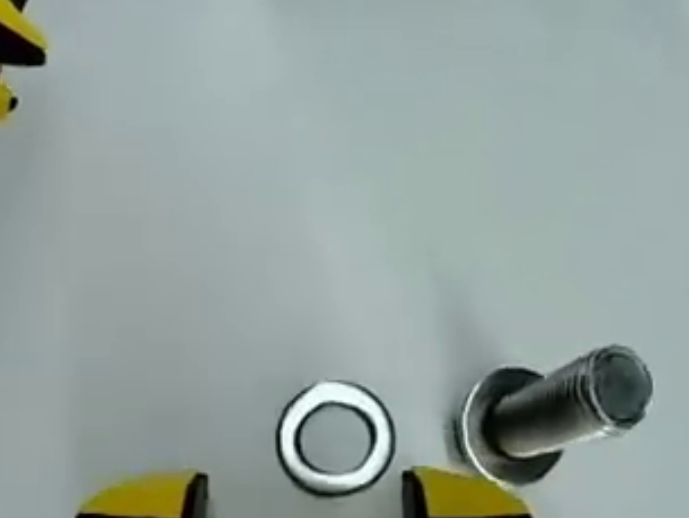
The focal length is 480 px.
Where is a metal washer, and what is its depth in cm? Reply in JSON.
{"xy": [328, 482], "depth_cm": 13.3}
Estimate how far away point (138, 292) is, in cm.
16.4
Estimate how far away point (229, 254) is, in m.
0.170
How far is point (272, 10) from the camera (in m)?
0.237
